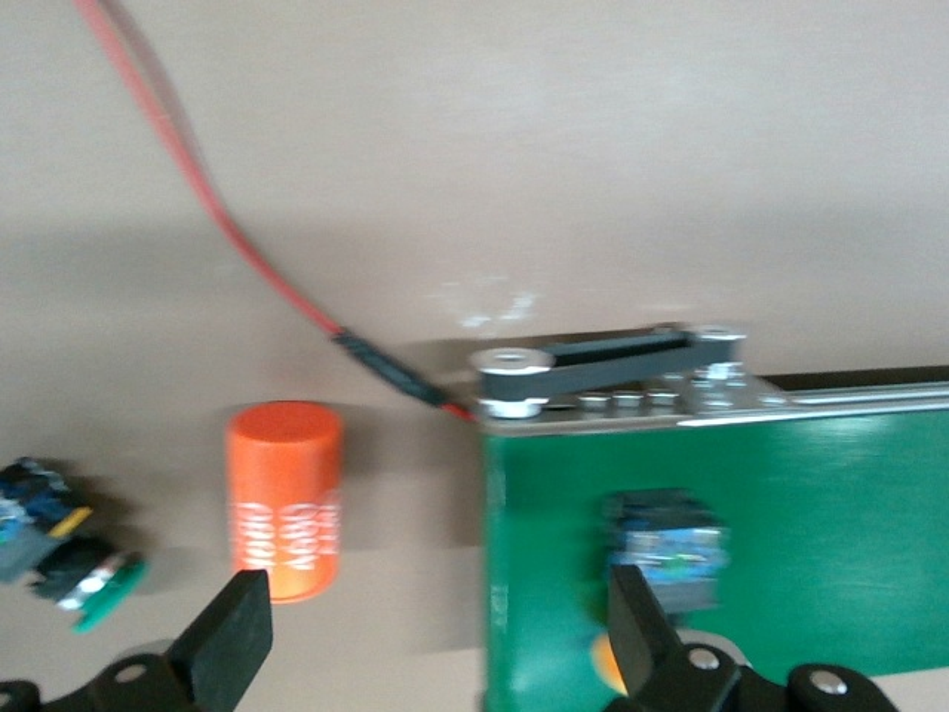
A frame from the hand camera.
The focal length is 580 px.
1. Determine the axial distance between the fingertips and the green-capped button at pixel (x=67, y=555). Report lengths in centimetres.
9.1
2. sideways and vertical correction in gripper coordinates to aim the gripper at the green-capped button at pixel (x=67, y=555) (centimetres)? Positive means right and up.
(-17.7, -3.3)
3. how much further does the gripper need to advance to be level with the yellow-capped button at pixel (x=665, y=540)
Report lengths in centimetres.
7.2
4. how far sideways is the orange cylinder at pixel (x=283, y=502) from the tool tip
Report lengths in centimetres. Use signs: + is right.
-7.2
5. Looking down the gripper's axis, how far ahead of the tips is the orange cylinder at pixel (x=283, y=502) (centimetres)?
7.8
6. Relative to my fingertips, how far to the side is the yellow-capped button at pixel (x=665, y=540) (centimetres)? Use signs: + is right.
+8.7
